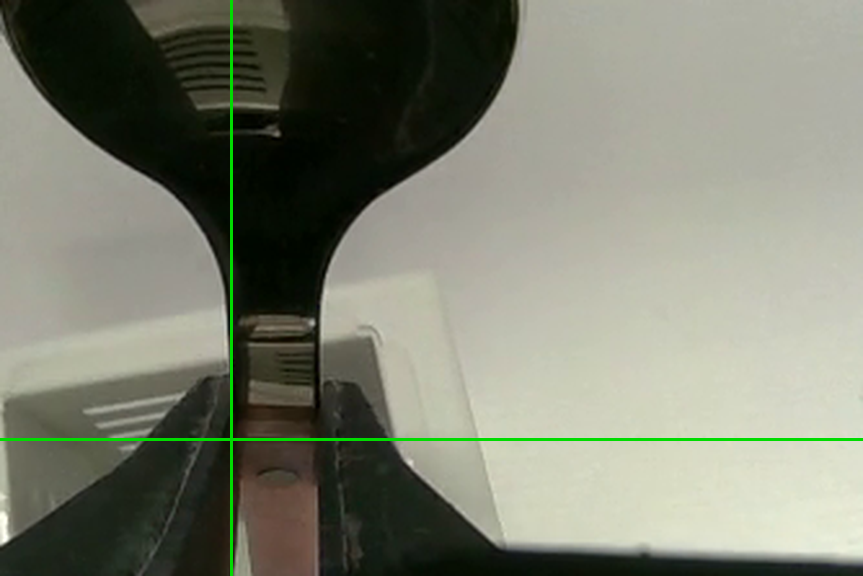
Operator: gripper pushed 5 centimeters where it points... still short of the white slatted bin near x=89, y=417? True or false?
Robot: False
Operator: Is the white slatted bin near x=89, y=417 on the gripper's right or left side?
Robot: I'd say left.
